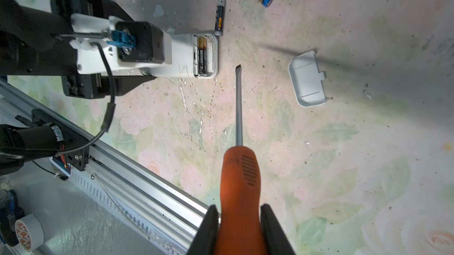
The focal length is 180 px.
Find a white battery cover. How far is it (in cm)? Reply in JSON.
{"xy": [308, 81], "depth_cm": 20.5}
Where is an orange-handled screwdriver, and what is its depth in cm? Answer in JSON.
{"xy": [239, 187], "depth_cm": 8.2}
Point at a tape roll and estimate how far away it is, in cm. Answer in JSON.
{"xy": [29, 231], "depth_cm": 49.6}
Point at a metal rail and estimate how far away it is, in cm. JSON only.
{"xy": [144, 179], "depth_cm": 33.1}
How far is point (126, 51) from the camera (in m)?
0.151
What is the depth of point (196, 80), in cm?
26.1
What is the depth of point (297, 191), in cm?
22.9
